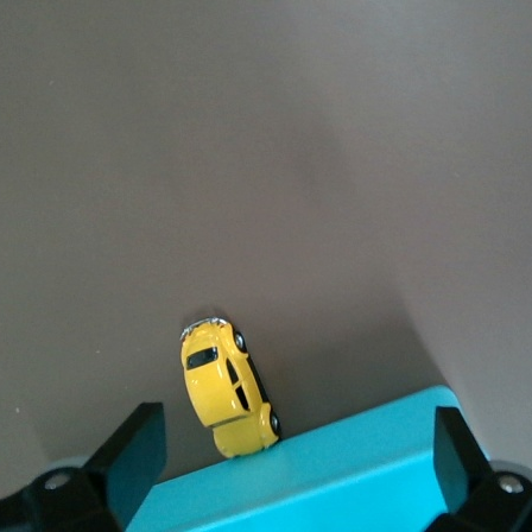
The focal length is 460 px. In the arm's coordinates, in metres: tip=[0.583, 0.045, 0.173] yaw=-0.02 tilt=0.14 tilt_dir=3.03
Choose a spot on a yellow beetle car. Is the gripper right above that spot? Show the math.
Yellow beetle car: at (225, 386)
Spot straight below the gripper: (350, 304)
Error right in the picture ≈ -0.086 m
Error up in the picture ≈ -0.053 m
Picture right, in the arm's axes = (cos(yaw), sin(yaw)) = (cos(-0.02), sin(-0.02)) = (1.000, -0.020)
Picture up, in the arm's axes = (-sin(yaw), cos(yaw)) = (0.020, 1.000)
Move = error right * picture right + error up * picture up = -0.086 * (1.000, -0.020) + (-0.053) * (0.020, 1.000) = (-0.087, -0.051) m
New position = tip + move = (0.583, 0.045) + (-0.087, -0.051) = (0.496, -0.006) m
Distance to move = sqrt((-0.087)^2 + (-0.051)^2) = 0.101 m
Lined up (within 0.02 m)? 0.101 >= 0.02, so no
